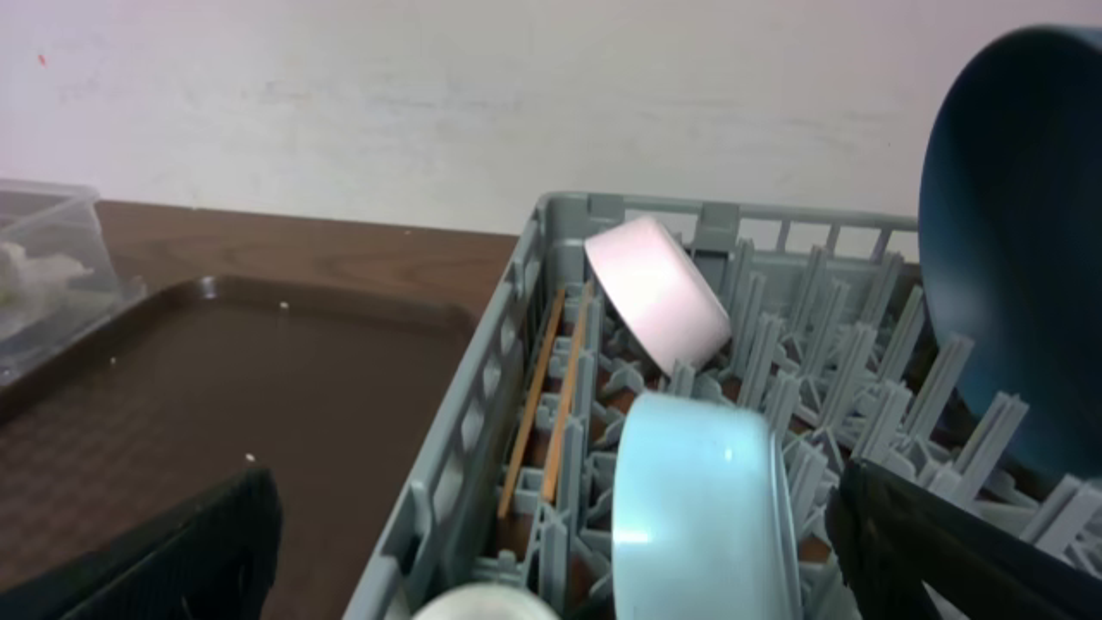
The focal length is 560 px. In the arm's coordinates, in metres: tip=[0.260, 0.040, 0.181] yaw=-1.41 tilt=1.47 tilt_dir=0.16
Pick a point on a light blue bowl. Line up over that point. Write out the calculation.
Light blue bowl: at (701, 514)
Where the gripper would land: below the image
Gap right in the image ≈ 0.048 m
Gap up in the image ≈ 0.055 m
Image right, in the arm's axes = (cos(yaw), sin(yaw)) = (cos(-1.41), sin(-1.41)) = (0.160, -0.987)
Image up, in the arm's axes = (-sin(yaw), cos(yaw)) = (0.987, 0.160)
Move = gap right · image right + gap up · image up = 0.048 · (0.160, -0.987) + 0.055 · (0.987, 0.160) = (0.062, -0.039) m
Goal = tip + move = (0.260, 0.040) + (0.062, -0.039) = (0.322, 0.001) m
Length of the move = √(0.062² + (-0.039)²) = 0.073 m
Lined up before the move (within 0.02 m)? 0.073 ≥ 0.02, so no
